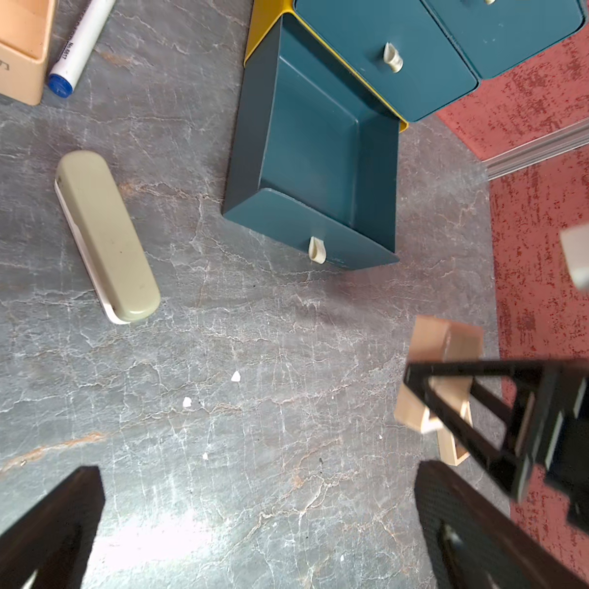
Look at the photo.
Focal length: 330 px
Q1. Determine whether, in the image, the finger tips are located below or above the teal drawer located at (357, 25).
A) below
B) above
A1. A) below

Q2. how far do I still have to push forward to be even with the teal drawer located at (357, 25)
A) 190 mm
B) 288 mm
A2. B) 288 mm

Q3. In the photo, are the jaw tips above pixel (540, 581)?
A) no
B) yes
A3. B) yes

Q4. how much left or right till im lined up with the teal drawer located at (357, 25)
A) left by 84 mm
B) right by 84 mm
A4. B) right by 84 mm

